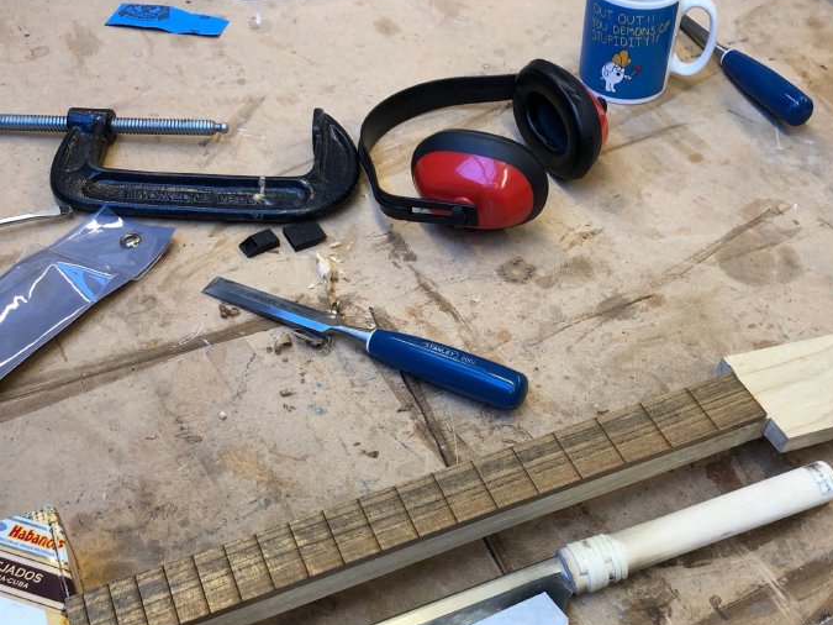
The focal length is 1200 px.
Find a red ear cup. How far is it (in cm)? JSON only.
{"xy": [481, 176], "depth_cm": 87.6}
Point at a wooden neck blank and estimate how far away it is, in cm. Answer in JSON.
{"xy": [399, 528], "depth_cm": 72.8}
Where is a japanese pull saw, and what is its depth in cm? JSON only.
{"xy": [521, 607], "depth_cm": 73.1}
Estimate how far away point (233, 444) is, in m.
0.81
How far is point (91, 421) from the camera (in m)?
0.82
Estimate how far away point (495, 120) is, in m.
1.03
